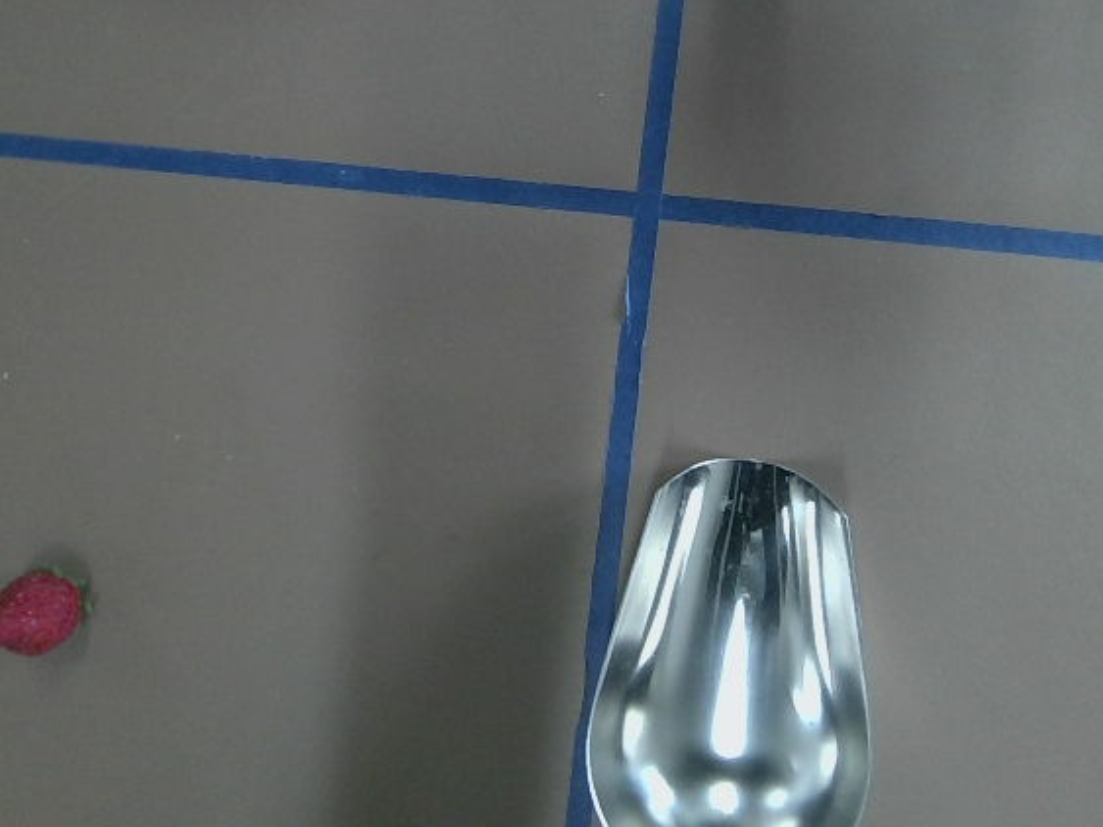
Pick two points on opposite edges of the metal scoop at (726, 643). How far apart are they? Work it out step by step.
Physical span ≈ 9.1 cm
Edges: (610, 643), (859, 643)
Span in pixels = 859 - 610 = 249 px
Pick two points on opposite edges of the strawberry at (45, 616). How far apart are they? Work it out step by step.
Physical span ≈ 3.2 cm
Edges: (45, 569), (45, 651)
Span in pixels = 651 - 569 = 82 px
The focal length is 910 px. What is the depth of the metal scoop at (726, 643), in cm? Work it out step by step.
Distance = focal length * physical span / span in pixels = 910 * 9.1 / 249 = 33.3 cm
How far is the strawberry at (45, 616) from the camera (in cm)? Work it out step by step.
Distance = focal length * physical span / span in pixels = 910 * 3.2 / 82 = 35.5 cm
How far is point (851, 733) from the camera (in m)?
0.325
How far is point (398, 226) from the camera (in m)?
0.361
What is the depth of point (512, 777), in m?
0.357
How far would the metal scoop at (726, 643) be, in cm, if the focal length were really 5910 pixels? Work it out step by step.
Distance = focal length * physical span / span in pixels = 5910 * 9.1 / 249 = 216.0 cm
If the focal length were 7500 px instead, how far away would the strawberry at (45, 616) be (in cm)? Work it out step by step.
Distance = focal length * physical span / span in pixels = 7500 * 3.2 / 82 = 292.7 cm
